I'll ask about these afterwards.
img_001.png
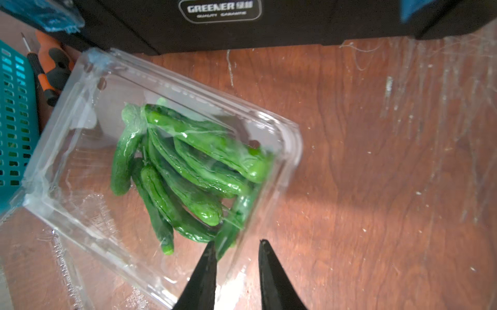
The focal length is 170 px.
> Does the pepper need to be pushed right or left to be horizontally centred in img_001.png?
Right.
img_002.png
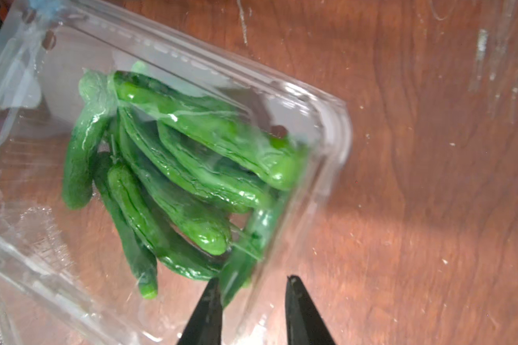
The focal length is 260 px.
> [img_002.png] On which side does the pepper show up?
Left.
